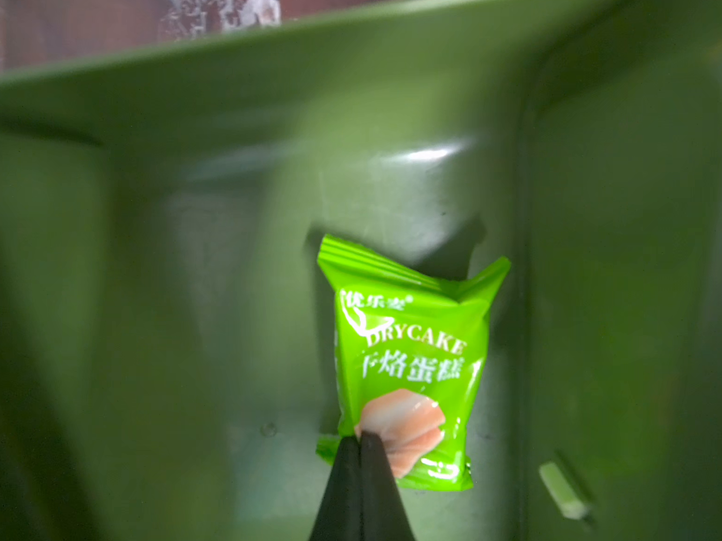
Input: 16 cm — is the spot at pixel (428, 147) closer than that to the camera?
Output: Yes.
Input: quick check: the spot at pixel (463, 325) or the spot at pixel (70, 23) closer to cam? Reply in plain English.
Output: Should be the spot at pixel (463, 325).
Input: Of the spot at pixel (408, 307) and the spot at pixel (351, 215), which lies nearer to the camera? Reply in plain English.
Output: The spot at pixel (408, 307) is closer to the camera.
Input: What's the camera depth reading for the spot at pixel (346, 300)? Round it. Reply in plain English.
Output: Its depth is about 8 cm.
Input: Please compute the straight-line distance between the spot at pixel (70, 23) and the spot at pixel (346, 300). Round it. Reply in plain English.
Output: It's about 35 cm.
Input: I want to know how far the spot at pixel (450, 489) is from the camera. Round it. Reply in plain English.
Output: It's 10 cm away.
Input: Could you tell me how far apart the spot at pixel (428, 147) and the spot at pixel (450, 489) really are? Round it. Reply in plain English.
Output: Looks like 10 cm.
